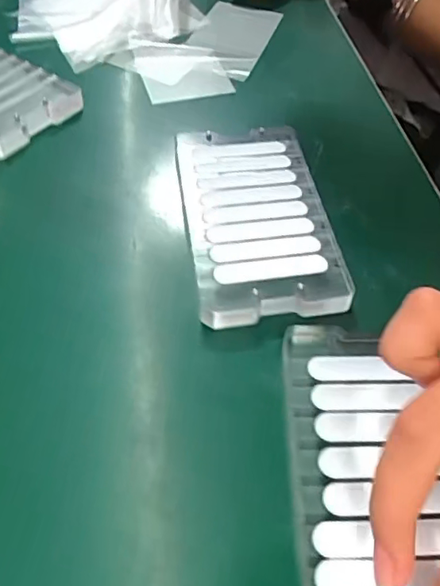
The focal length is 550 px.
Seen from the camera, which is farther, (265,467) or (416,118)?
(416,118)

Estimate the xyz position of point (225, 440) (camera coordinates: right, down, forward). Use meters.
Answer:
(0.005, 0.099, 0.393)

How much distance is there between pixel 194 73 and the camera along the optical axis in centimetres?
35.7

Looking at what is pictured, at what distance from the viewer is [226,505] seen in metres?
0.39

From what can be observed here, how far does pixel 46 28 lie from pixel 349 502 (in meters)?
0.36

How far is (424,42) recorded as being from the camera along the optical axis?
44.2 cm

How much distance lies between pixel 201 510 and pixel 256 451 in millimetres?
51

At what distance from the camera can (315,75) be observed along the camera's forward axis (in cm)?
39.1

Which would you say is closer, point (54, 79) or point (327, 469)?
point (327, 469)

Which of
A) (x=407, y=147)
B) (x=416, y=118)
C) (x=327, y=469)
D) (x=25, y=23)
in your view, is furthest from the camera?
(x=416, y=118)

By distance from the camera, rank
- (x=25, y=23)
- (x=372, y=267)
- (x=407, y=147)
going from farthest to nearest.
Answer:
(x=25, y=23)
(x=407, y=147)
(x=372, y=267)

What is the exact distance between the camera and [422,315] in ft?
0.53

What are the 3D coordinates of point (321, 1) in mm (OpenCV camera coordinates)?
(84, -242, 430)

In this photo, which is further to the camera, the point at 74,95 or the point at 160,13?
the point at 160,13

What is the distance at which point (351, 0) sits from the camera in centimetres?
45.8

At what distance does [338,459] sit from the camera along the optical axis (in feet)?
0.66

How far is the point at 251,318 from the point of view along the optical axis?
241 mm

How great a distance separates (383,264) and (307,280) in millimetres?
47

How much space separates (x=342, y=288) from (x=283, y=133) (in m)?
0.11

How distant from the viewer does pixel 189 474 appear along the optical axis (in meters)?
0.39

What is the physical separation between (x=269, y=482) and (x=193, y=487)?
0.169 ft

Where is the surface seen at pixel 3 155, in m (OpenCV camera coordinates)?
(-0.117, -0.075, 0.302)

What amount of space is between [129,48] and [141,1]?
0.07m
